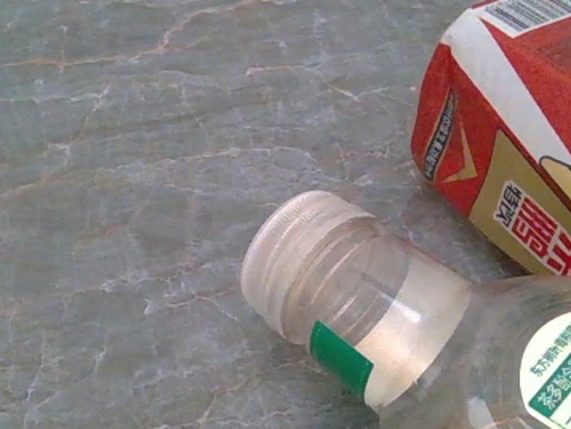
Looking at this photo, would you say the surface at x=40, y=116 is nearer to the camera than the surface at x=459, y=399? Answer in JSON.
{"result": false}
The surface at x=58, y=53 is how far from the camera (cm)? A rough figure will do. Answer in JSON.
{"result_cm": 31}
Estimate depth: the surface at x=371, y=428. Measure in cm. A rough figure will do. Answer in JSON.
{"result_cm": 17}
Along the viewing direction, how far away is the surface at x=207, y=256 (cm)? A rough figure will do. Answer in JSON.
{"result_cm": 22}
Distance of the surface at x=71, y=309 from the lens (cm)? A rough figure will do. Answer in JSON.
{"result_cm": 21}
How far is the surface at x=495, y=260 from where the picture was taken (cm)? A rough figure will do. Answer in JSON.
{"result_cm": 21}
